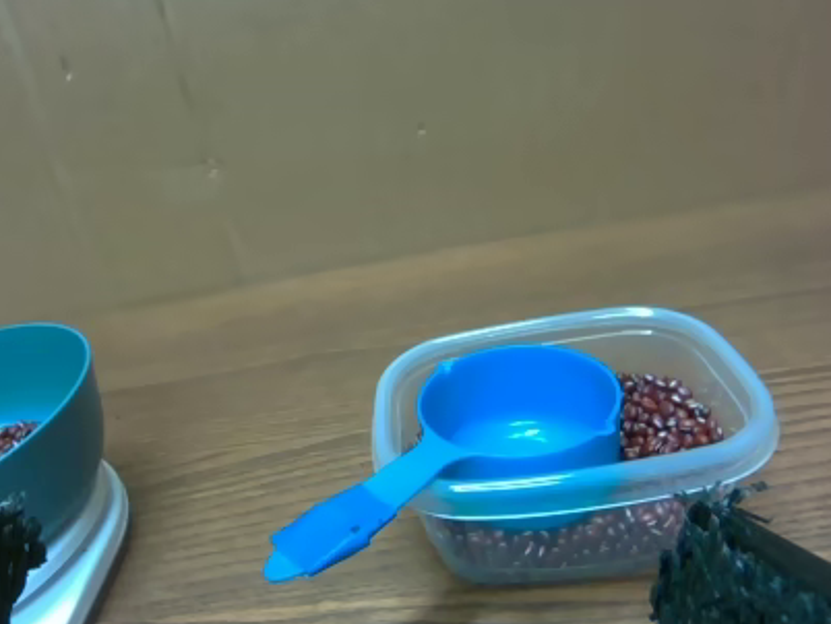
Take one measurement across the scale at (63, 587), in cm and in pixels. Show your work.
True size ≈ 3.0 cm
Edges: (46, 560), (102, 587)
Size in pixels = √((102 - 46)² + (587 - 560)²) = 62 px
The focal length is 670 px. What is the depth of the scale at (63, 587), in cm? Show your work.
Depth = focal length × true size / size in pixels = 670 × 3.0 / 62 = 32.4 cm
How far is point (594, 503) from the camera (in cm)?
24.2
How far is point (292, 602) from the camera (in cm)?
30.7
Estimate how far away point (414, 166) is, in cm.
59.4
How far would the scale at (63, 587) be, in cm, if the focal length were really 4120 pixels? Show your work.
Depth = focal length × true size / size in pixels = 4120 × 3.0 / 62 = 199.4 cm
